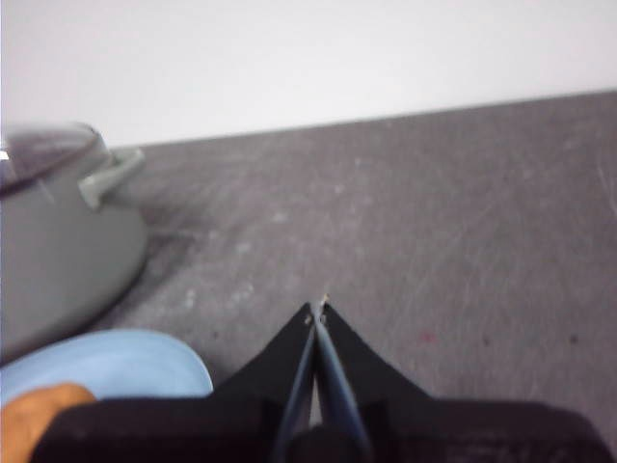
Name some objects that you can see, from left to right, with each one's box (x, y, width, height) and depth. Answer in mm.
blue plate: [0, 330, 213, 75]; 317 mm
gray pot: [0, 124, 147, 239]; 331 mm
orange food item: [0, 383, 95, 80]; 219 mm

